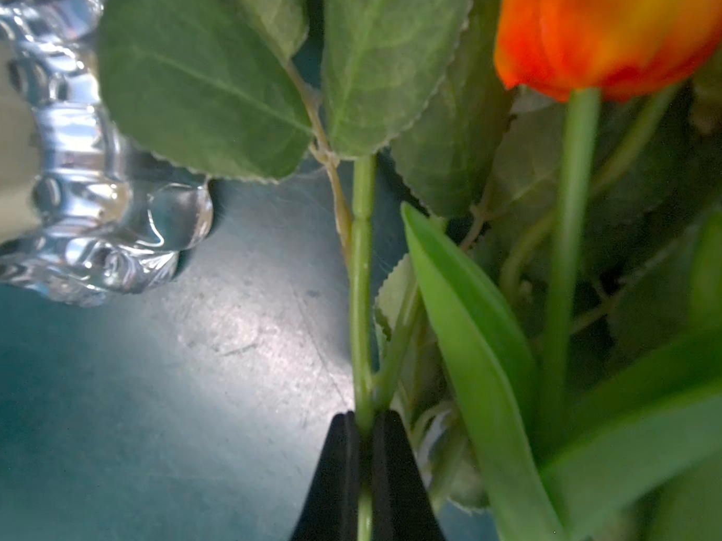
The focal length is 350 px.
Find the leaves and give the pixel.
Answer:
[202,88]

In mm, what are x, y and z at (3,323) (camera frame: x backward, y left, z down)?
(-127, 132, 18)

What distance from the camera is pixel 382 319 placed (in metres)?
0.099

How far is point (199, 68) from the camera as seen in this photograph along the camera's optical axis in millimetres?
64

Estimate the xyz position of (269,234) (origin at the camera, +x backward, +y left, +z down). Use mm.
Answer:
(-107, 28, -11)

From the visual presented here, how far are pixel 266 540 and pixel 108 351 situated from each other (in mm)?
86

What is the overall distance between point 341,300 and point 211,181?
0.052m

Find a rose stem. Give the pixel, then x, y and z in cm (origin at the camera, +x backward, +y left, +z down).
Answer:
[362,266], at (-8.3, 0.0, -0.1)

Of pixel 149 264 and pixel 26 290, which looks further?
pixel 26 290

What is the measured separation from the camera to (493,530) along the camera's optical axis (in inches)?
4.84

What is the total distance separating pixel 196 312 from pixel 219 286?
0.040 ft

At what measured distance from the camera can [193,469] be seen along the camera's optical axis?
132 mm

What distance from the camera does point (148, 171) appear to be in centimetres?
8.6

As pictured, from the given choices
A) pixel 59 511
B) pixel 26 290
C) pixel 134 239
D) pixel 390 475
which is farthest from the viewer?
pixel 59 511

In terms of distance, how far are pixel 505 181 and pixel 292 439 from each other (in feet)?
0.332

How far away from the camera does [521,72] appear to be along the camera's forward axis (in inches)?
2.67

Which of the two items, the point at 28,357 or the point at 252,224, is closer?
the point at 252,224

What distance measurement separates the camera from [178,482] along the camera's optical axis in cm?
13.5

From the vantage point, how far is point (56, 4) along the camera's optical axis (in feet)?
0.258
